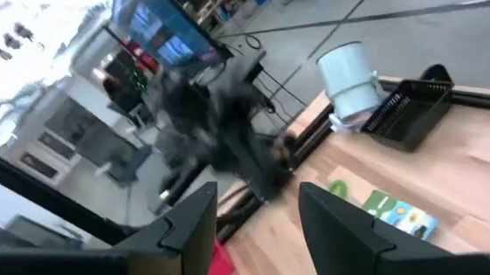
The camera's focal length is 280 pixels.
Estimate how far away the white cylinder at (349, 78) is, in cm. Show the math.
Actual size ≈ 15.2 cm
Opposite edges: (337, 47), (362, 112)
Apparent size = sqrt((362 - 337)^2 + (112 - 47)^2) = 70 px
Depth = focal length * actual size / apparent size = 280 * 15.2 / 70 = 60.8 cm
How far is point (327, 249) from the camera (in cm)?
8.0
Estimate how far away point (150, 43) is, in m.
1.272
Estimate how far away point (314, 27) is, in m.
3.568
